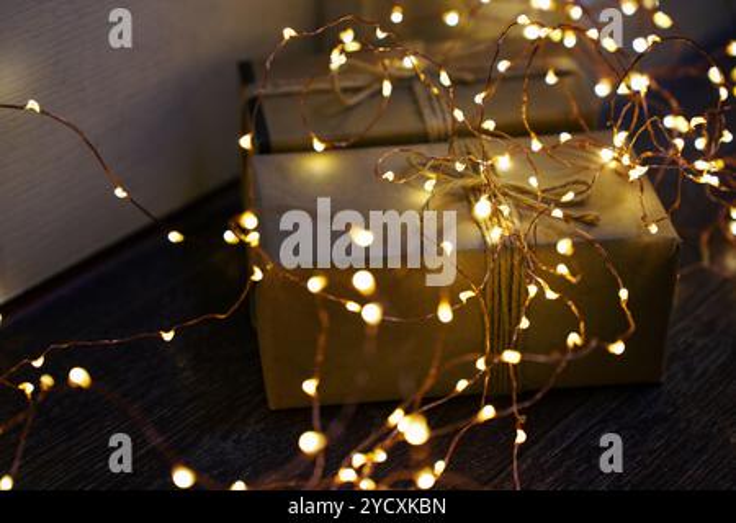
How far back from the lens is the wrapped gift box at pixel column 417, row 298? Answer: approx. 94.6cm
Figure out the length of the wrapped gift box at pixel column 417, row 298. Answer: approx. 24.0cm
